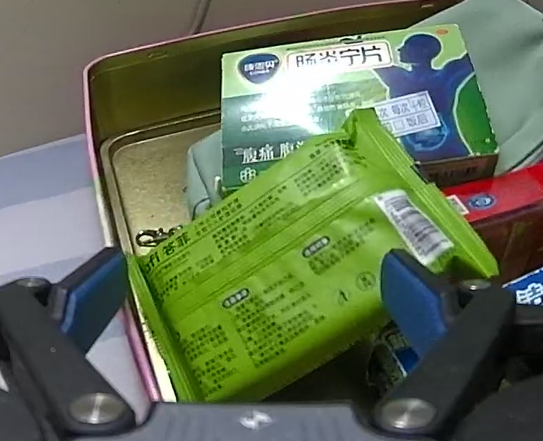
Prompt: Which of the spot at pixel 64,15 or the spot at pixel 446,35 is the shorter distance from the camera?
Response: The spot at pixel 446,35

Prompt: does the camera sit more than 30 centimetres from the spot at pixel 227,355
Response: No

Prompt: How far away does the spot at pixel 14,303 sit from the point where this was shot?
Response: 8.9 centimetres

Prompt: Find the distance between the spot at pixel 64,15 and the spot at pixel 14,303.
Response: 27.8 centimetres

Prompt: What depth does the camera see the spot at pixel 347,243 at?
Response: 18.2 centimetres

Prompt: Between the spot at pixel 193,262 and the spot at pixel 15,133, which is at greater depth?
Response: The spot at pixel 15,133

